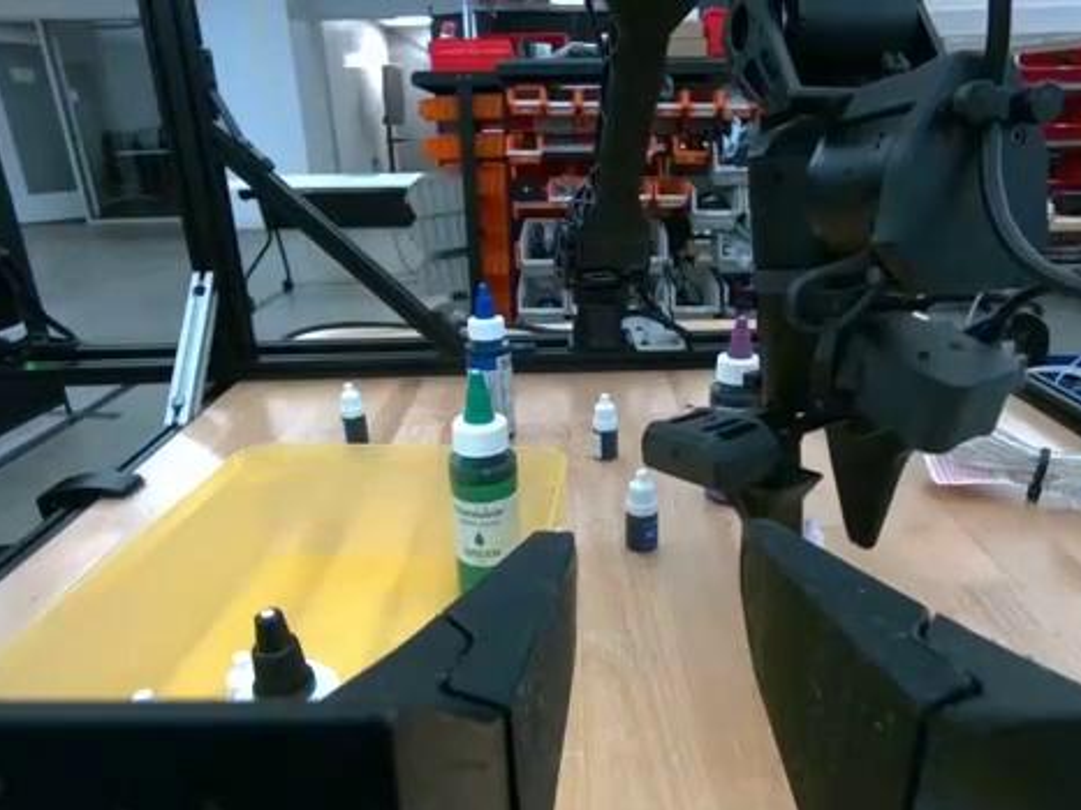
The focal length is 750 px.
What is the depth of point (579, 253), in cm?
67.7
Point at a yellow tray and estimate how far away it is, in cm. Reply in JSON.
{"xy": [313, 531], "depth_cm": 43.5}
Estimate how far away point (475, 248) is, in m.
2.538
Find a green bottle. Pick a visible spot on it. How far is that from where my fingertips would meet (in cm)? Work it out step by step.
Where the fingertips would meet: pixel (660, 546), depth ≈ 10.9 cm
Green bottle: pixel (482, 459), depth ≈ 36.2 cm
Ahead = object depth - fingertip depth = 36.2 - 10.9 = 25.3 cm
Right of the fingertips ≈ -6.1 cm
Down from the fingertips ≈ 0.1 cm
Distance = √(ahead² + right² + down²) = √(25.3² + (-6.1)² + 0.1²) = 26.0 cm
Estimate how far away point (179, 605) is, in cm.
34.8
